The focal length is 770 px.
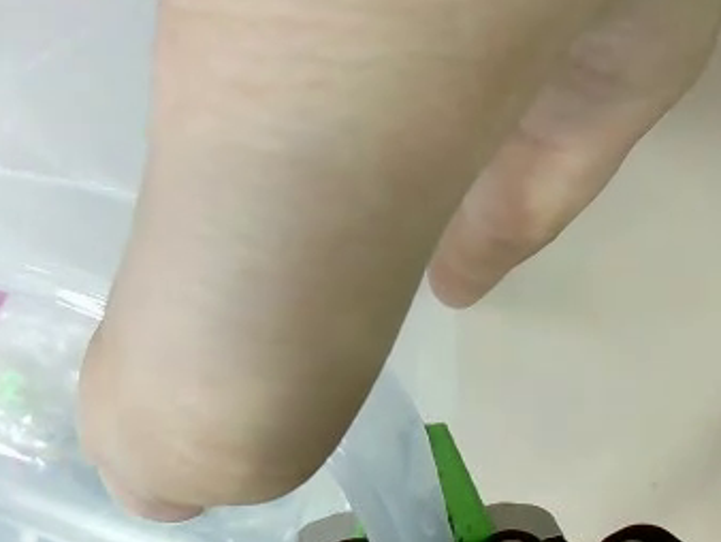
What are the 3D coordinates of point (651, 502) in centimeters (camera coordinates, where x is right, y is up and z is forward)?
(15.9, -12.7, 39.1)

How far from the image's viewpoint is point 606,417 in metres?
0.353

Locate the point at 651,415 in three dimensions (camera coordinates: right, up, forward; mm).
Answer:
(136, -67, 339)

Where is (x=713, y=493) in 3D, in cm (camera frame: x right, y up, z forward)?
(18.5, -11.7, 36.7)

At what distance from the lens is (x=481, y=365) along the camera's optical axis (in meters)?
0.357

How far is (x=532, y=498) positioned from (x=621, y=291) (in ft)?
0.596

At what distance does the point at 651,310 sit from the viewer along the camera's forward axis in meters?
0.295

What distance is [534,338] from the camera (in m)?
0.332

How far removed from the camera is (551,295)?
310 mm

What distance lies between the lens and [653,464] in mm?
366

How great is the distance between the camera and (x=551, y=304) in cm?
31.3

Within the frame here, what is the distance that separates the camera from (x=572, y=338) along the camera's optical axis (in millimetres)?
323

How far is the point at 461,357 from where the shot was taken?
35.6 cm
